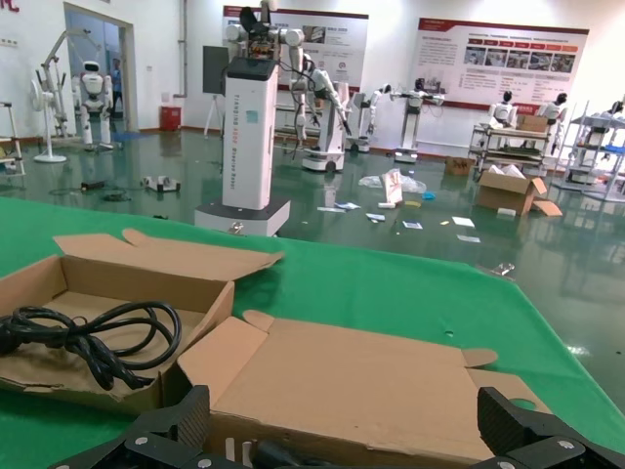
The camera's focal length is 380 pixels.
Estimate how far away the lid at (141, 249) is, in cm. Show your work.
Real size ≈ 30.8 cm
Endpoints: (56, 236), (263, 268)
Size in the image = √((263 - 56)² + (268 - 236)²) = 209 px
Depth = focal length × real size / size in the image = 380 × 30.8 / 209 = 56.0 cm
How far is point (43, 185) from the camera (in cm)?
374.0
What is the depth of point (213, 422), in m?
0.28
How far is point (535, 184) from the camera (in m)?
4.43
